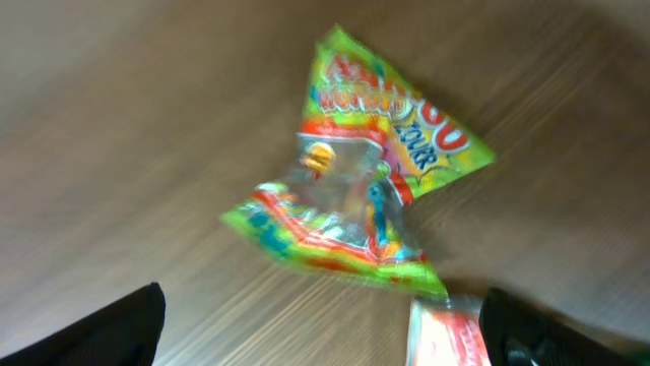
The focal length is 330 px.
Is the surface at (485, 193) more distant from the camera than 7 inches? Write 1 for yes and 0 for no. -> 1
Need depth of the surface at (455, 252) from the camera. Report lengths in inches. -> Looking through the camera, the surface at (455, 252) is about 8.7 inches away.
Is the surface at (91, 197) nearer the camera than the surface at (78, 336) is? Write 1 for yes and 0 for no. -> 0
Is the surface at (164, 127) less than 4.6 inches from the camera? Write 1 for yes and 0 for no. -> 0
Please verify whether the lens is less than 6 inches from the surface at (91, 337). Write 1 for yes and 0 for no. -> 1
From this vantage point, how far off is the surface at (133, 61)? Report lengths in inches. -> The picture puts the surface at (133, 61) at a depth of 10.0 inches.
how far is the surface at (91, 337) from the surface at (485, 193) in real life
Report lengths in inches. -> A string stretched from the surface at (485, 193) to the surface at (91, 337) would measure 9.1 inches.
